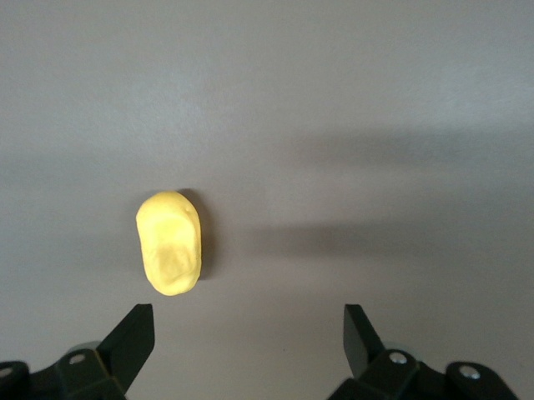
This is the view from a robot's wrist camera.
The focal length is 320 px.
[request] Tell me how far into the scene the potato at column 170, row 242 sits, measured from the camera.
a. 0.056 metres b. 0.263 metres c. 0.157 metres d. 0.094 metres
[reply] b
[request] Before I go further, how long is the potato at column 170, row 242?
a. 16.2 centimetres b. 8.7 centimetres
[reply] b
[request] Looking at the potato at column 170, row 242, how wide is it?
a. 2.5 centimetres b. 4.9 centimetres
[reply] b
